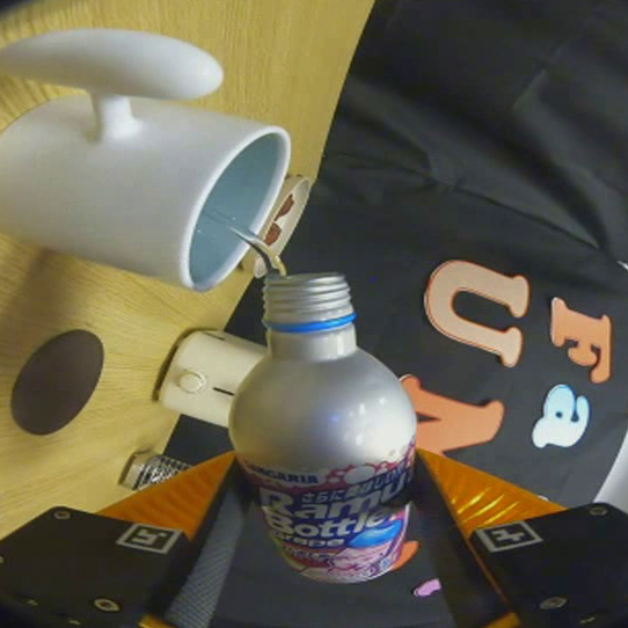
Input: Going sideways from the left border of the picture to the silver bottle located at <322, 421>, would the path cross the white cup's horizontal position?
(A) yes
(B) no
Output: (A)
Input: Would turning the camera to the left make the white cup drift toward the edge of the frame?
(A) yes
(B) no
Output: (B)
